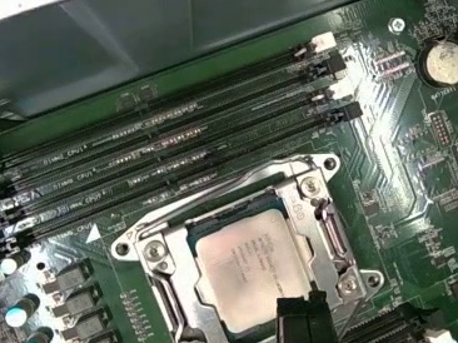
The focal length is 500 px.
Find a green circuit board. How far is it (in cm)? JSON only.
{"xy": [426, 148], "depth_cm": 22.7}
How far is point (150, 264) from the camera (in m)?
0.20
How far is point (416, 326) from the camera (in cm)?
21.3
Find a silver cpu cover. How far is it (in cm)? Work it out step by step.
Pixel: (218, 264)
Edges: (158, 299), (341, 229)
Size in pixels = √((341 − 158)² + (299 − 229)²) = 196 px
Real size ≈ 8.2 cm
Distance = focal length × real size ÷ size in pixels = 500 × 8.2 ÷ 196 = 20.9 cm
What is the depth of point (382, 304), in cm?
22.1
